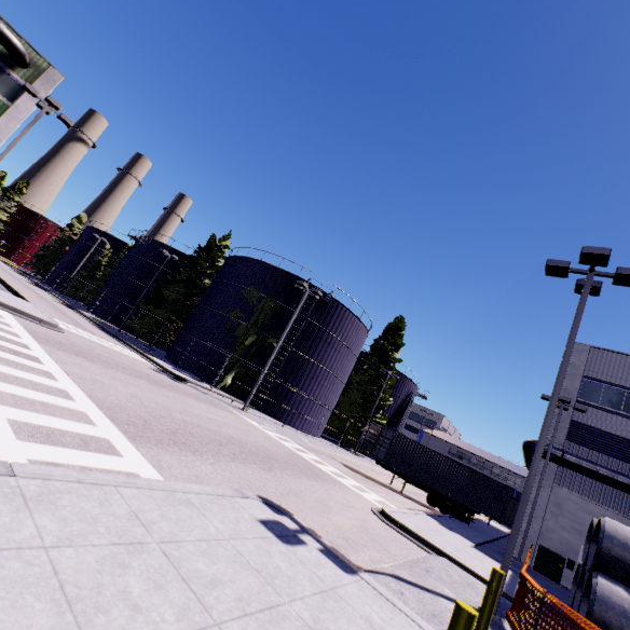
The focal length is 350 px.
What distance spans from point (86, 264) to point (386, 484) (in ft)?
189

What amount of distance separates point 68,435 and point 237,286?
26967mm

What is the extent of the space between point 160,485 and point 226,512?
47.8 inches

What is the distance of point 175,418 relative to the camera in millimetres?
12266

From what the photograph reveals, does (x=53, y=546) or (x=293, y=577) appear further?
(x=293, y=577)

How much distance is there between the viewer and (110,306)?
1737 inches

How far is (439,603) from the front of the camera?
7.52 meters

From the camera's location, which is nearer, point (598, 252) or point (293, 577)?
point (293, 577)

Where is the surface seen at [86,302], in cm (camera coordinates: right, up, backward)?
(-3490, 198, -5306)

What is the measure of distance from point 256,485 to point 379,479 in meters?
21.0

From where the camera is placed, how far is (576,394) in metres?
23.8

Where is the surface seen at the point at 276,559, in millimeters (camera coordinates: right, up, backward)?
(-581, -3690, -5343)

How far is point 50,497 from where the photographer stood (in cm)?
400

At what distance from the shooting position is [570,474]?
877 inches

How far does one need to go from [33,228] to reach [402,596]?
330 feet

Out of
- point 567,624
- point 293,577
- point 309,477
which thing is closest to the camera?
point 293,577

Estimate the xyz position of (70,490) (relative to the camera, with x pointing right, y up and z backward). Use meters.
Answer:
(-3.01, -2.15, -4.34)

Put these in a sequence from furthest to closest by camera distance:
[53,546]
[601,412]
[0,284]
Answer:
[0,284] > [601,412] > [53,546]

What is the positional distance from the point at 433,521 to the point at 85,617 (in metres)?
18.9

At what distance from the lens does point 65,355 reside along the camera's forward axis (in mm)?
12986

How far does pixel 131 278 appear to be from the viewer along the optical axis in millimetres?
45066

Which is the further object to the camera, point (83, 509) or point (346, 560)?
point (346, 560)

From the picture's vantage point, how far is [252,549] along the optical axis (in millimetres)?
5258
